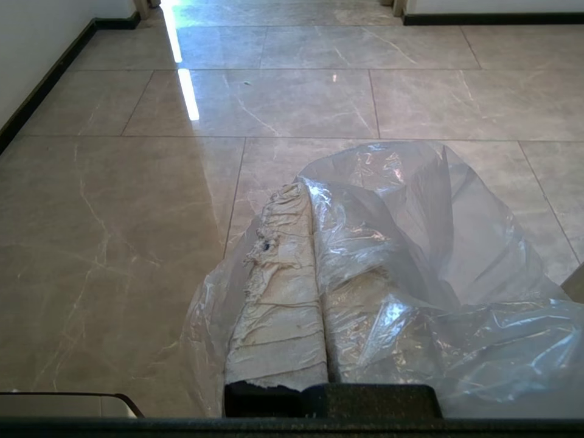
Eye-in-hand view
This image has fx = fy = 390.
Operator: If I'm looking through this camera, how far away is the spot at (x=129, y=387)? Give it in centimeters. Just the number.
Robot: 73.0
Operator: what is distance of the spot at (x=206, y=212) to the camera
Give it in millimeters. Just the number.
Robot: 1015
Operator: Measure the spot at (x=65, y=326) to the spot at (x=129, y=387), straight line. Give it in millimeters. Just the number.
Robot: 212
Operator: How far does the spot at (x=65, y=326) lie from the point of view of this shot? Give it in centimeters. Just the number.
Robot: 81.0
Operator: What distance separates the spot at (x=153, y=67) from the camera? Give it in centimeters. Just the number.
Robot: 150.7
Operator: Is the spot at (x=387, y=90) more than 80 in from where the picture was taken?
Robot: No
